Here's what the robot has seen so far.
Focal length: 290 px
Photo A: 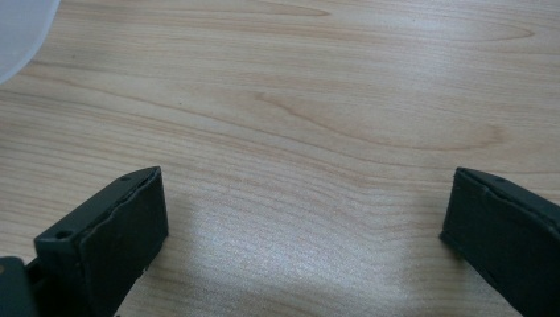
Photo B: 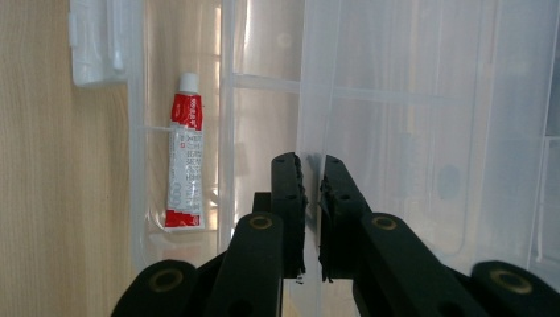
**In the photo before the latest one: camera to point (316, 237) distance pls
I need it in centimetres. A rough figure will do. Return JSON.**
{"value_cm": 10}

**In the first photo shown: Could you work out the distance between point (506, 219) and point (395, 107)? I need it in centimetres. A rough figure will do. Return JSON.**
{"value_cm": 7}

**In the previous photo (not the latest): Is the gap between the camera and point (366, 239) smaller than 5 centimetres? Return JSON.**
{"value": false}

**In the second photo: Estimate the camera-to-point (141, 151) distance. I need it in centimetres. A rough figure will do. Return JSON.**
{"value_cm": 24}

